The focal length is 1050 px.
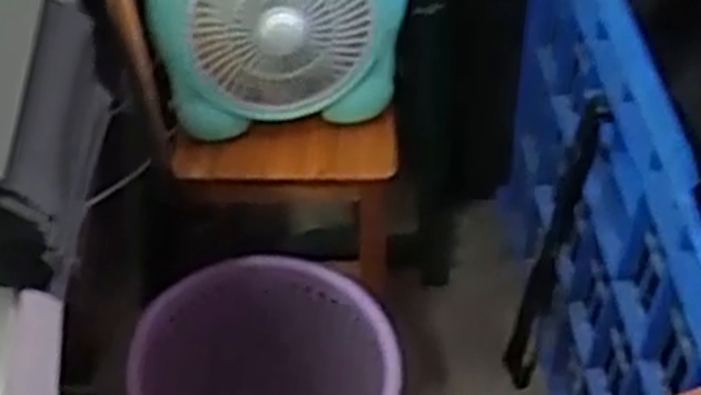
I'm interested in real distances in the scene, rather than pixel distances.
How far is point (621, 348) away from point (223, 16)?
48.5cm

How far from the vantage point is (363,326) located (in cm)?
112.2

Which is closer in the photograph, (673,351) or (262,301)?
(673,351)

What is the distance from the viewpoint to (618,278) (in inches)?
39.01

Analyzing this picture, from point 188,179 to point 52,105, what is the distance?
46.6 cm

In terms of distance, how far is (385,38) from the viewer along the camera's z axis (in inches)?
40.91

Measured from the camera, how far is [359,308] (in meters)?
1.116

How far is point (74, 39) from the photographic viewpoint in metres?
0.605

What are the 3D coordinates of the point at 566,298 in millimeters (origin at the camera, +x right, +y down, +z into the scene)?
(228, 109, 1159)

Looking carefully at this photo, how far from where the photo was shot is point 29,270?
54.8 cm

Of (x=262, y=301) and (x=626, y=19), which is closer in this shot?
(x=626, y=19)

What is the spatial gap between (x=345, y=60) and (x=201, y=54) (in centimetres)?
14.2

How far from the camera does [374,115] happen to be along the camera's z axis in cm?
108.5

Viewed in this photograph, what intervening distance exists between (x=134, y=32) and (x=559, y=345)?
58.2cm

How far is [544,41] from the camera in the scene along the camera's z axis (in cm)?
116.8

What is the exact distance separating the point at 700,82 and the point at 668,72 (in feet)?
0.123

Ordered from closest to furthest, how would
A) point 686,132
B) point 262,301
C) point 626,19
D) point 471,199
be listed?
point 686,132, point 626,19, point 262,301, point 471,199

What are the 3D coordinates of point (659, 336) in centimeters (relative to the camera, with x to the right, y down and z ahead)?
(25.4, 11.6, 91.4)

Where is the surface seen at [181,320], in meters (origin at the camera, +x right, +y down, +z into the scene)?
(-0.180, 0.131, 1.105)

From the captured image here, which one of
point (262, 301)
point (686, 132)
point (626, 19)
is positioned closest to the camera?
point (686, 132)

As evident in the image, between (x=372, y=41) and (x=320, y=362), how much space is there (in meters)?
0.364

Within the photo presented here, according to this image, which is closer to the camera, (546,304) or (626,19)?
(626,19)

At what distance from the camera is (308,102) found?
1.054 m
